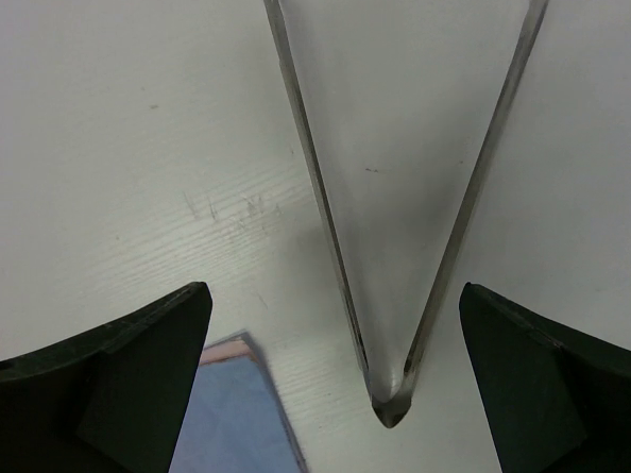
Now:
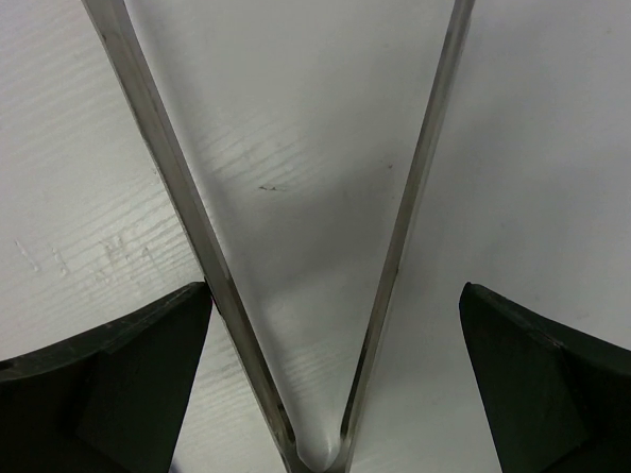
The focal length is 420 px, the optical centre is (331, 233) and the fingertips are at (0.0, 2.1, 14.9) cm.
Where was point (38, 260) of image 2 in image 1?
[198, 209]
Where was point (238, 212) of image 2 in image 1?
[347, 185]
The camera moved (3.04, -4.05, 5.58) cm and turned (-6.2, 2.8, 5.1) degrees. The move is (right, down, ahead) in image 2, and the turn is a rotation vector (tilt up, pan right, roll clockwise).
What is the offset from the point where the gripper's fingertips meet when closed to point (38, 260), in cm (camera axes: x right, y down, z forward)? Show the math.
In image 1: (198, 209)
Lens distortion: small
Corrected for the turn = (198, 209) rotated by (6.2, -2.8, -5.1) degrees = (170, 175)
Parallax in x = 170 - 38 = 132 px
Pixels from centre = 170 - 331 = -161 px
Depth = (focal length · move right - pixels from centre · move ahead) / parallax = (420 · 3.04 - (-161) · 5.58) / 132 = (1276.8 - (-898.38)) / 132 = 2175.18 / 132 = 16.5 cm
Right of the camera ≈ -11.7 cm
Down from the camera ≈ 1.1 cm
From the fingertips = (right, down, depth) - fingertips = (-11.7, 1.1, 16.5) - (0.0, 2.1, 14.9) = (-11.7, -1.0, 1.6) cm
Would closing now pinch that exact spot? no
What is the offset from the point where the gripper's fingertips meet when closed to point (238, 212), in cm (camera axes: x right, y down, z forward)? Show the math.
In image 1: (347, 185)
Lens distortion: small
Corrected for the turn = (347, 185) rotated by (6.2, -2.8, -5.1) degrees = (320, 138)
Parallax in x = 320 - 238 = 82 px
Pixels from centre = 320 - 331 = -11 px
Depth = (focal length · move right - pixels from centre · move ahead) / parallax = (420 · 3.04 - (-11) · 5.58) / 82 = (1276.8 - (-61.38)) / 82 = 1338.18 / 82 = 16.3 cm
Right of the camera = (x - centre x) · depth / focal length = (238 - 331) · 16.3 / 420 = -3.6 cm
Down from the camera = (y - centre y) · depth / focal length = (212 - 233) · 16.3 / 420 = -0.8 cm
From the fingertips = (right, down, depth) - fingertips = (-3.6, -0.8, 16.3) - (0.0, 2.1, 14.9) = (-3.6, -2.9, 1.4) cm
Would closing now pinch that exact spot? no
